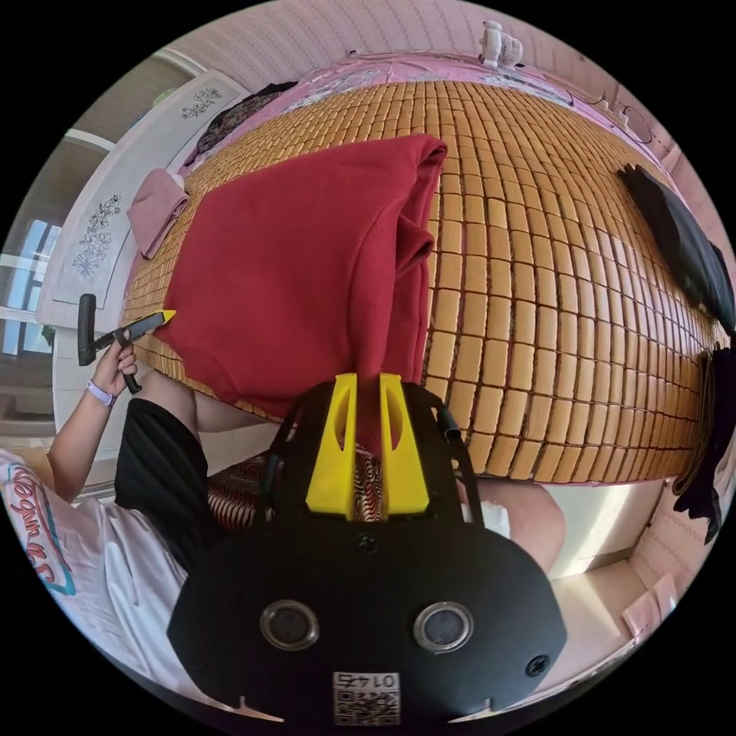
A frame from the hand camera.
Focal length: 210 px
Find the real distance, not the image one, between point (325, 471) and point (218, 534).
35.7 centimeters
please estimate depth for point (218, 534)
23.4 centimeters
Compute the depth of point (366, 526) in camera coordinates.
4.8 centimeters
Can you tell how far point (325, 471) is from the camera?
6.7 centimeters
Work out whether point (488, 282) or point (208, 508) is the more distant one.
point (208, 508)
